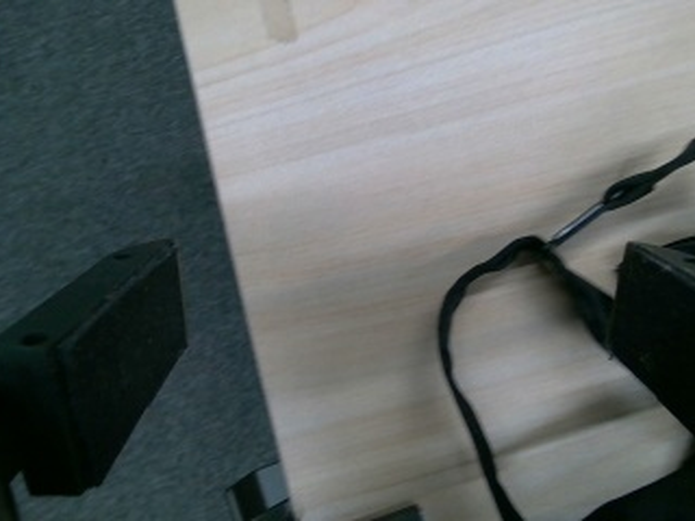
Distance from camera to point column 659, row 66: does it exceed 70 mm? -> Yes.
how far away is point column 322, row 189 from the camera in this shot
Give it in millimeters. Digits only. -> 150
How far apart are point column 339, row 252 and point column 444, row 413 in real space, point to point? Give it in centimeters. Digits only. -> 5.9
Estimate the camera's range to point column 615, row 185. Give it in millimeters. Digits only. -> 134
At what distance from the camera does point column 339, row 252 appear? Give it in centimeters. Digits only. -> 14.8
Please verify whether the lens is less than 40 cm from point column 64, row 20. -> No.
